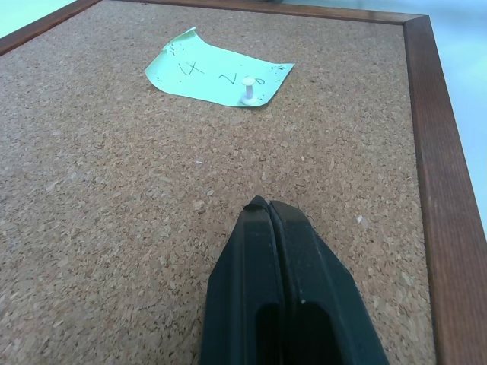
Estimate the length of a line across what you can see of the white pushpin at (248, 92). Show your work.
Real span ≈ 1.6 cm
Endpoints: (248, 76), (248, 105)
Span in pixels = 105 - 76 = 29 px
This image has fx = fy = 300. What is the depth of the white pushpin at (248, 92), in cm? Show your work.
Distance from the camera = focal length · real span / span in pixels = 300 · 1.6 / 29 = 16.6 cm
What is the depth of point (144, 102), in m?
0.16
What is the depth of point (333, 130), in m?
0.14
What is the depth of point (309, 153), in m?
0.13
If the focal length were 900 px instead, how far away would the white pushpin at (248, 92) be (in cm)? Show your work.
Distance from the camera = focal length · real span / span in pixels = 900 · 1.6 / 29 = 49.7 cm
